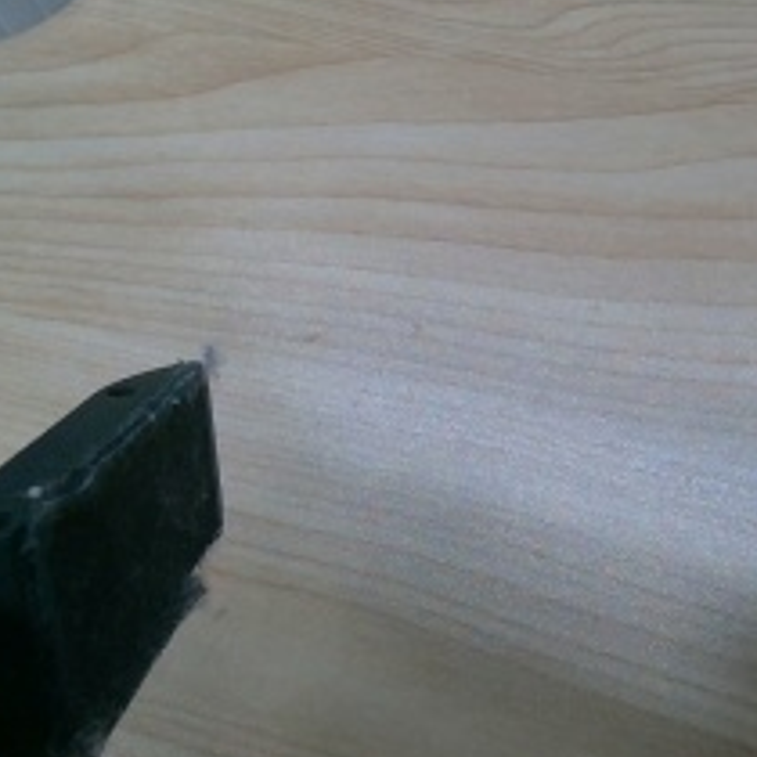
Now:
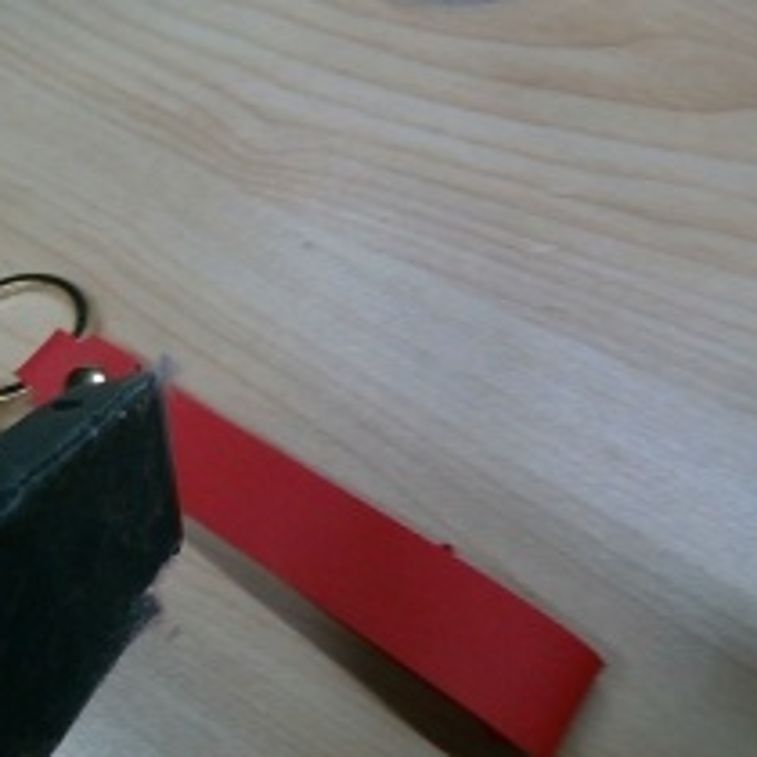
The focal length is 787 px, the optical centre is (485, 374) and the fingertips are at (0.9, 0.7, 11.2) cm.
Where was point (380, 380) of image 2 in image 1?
out of view
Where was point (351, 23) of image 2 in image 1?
out of view
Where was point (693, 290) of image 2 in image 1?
[179, 251]
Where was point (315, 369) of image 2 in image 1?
out of view
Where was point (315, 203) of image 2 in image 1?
out of view
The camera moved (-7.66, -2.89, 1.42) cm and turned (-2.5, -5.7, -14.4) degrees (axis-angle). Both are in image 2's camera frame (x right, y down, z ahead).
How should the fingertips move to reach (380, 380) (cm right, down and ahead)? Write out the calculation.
Match in image 1: out of view, so can't triangulate
Depth ~ 14.0 cm
Right of the camera = (x - centre x) * depth / focal length = (380 - 485) * 14.0 / 787 = -1.9 cm
Down from the camera = (y - centre y) * depth / focal length = (380 - 374) * 14.0 / 787 = 0.1 cm
From the fingertips = (right, down, depth) - fingertips = (-1.9, 0.1, 14.0) - (0.9, 0.7, 11.2) = (-2.8, -0.6, 2.8) cm
Is that point where the fingertips would close? no
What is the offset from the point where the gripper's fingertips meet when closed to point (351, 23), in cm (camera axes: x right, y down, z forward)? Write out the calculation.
Match in image 1: out of view, so can't triangulate
Depth ~ 18.3 cm
Right of the camera = (x - centre x) * depth / focal length = (351 - 485) * 18.3 / 787 = -3.1 cm
Down from the camera = (y - centre y) * depth / focal length = (23 - 374) * 18.3 / 787 = -8.2 cm
From the fingertips = (right, down, depth) - fingertips = (-3.1, -8.2, 18.3) - (0.9, 0.7, 11.2) = (-4.0, -8.9, 7.1) cm
Is that point where the fingertips would close? no
